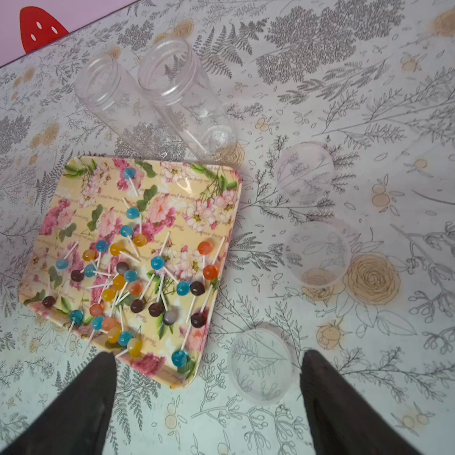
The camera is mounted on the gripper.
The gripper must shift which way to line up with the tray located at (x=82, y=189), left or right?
Left, I think.
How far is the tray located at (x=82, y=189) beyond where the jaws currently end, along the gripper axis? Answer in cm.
30.8 centimetres forward.
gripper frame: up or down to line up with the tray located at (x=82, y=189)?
It's down.
